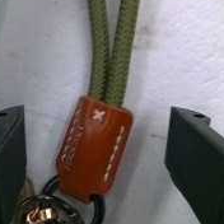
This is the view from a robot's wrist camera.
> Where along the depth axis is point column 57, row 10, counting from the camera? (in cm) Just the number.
11
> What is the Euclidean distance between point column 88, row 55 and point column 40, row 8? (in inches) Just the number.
1
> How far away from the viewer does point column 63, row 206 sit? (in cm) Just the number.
11
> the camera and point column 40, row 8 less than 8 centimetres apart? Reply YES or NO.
NO
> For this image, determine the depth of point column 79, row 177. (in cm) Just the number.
10
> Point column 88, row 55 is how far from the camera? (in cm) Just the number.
11
